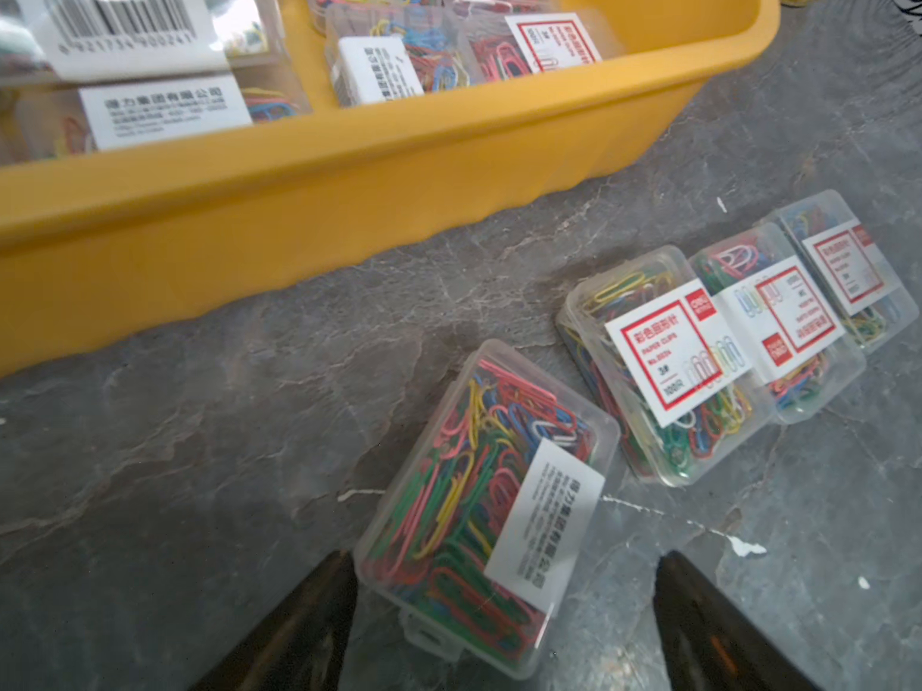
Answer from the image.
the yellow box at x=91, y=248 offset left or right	left: 7.0 centimetres
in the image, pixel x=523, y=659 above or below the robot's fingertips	below
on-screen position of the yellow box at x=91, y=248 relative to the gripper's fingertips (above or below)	above
